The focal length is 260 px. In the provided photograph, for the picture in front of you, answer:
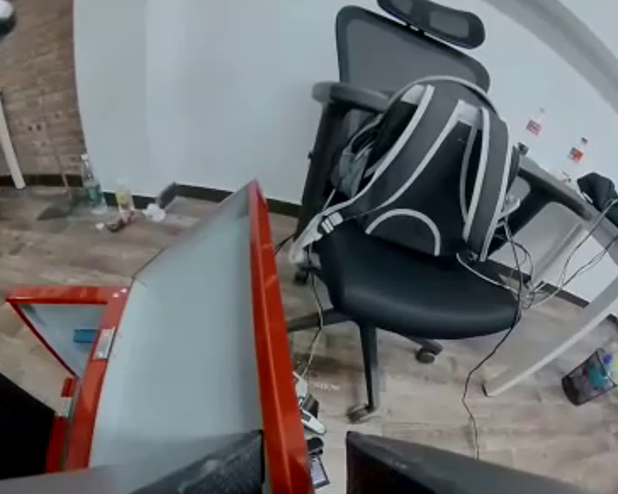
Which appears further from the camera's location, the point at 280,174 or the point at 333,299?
the point at 280,174

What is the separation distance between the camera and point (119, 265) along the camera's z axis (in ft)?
3.115

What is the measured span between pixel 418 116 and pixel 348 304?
1.183 ft

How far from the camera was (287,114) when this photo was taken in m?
1.209

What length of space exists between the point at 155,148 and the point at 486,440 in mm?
1891

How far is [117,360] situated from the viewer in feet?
0.594

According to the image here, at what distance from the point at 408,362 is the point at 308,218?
27.03 inches

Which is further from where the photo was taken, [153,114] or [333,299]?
[153,114]

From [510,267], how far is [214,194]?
2.044 meters

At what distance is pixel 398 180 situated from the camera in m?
0.491

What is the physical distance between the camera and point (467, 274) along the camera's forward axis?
0.592 m

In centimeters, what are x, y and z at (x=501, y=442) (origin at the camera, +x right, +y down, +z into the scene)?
(74.6, 68.2, 64.8)

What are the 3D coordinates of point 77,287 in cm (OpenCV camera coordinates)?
(-28.9, 3.5, 25.3)

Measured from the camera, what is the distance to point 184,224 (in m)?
1.255

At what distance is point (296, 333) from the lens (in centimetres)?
87.4

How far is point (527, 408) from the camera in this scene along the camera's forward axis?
0.786 meters

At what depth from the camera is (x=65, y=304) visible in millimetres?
246

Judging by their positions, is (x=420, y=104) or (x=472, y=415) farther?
(x=472, y=415)

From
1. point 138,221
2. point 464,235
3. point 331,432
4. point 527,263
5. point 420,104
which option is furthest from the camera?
point 527,263

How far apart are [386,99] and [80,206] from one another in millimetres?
1697

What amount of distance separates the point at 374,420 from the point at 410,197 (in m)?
0.652

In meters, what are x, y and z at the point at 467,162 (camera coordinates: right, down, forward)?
(0.325, -0.188, 0.497)

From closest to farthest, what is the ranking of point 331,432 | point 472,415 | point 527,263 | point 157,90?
point 331,432
point 472,415
point 157,90
point 527,263
